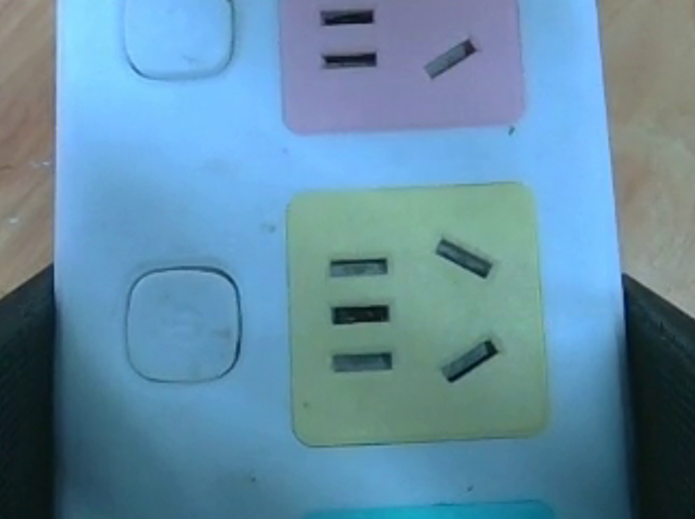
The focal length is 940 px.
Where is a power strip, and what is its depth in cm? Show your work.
Position in the image: (347, 474)
Endpoints: (57, 162), (609, 162)
Apparent size = 609 − 57 = 552 px
Physical size ≈ 7.6 cm
Depth = focal length × physical size / apparent size = 940 × 7.6 / 552 = 12.9 cm
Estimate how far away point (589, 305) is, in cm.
12.4
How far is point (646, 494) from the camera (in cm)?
12.6
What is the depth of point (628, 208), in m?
0.158
